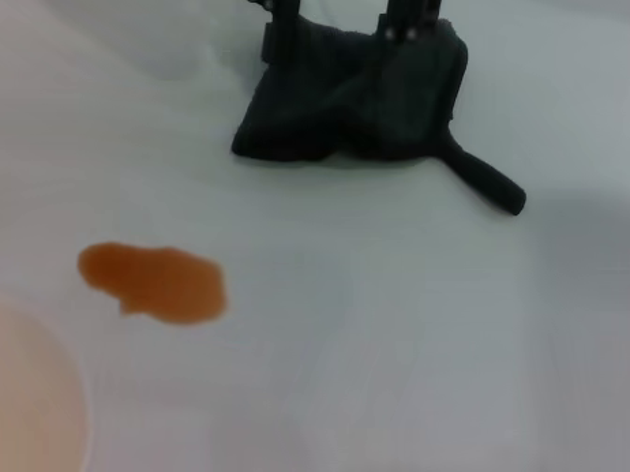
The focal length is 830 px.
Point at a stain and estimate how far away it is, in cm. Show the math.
Location: (167, 284)
Endpoints: (85, 278), (223, 289)
Span in the image = sqrt((223 - 85)^2 + (289 - 278)^2) = 138 px
Real span: about 5.0 cm
Distance from the camera = focal length * real span / span in the image = 830 * 5.0 / 138 = 30.1 cm
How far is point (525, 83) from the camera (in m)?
0.444
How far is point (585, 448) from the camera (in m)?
0.287
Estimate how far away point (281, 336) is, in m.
0.299
